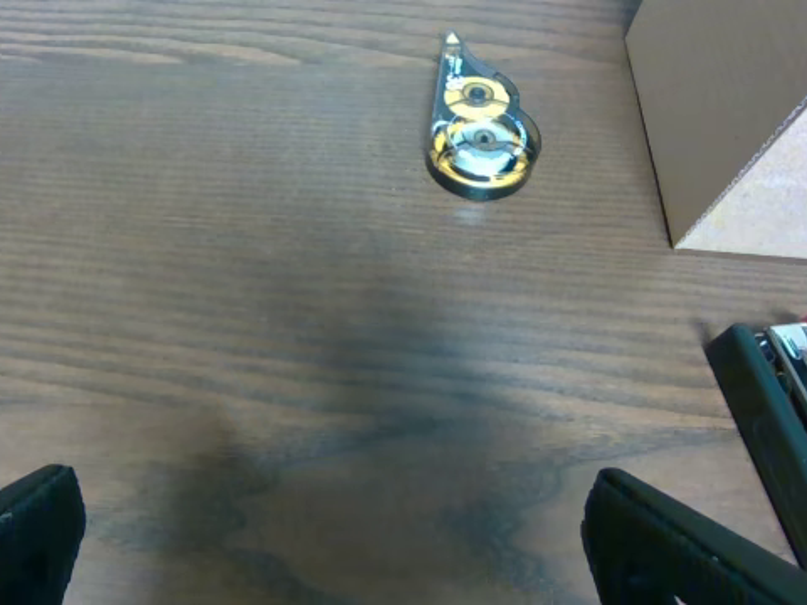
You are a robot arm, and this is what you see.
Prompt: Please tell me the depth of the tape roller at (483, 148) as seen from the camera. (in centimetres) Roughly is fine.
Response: It's 23 centimetres away.

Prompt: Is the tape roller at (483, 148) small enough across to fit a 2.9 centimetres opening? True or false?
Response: false

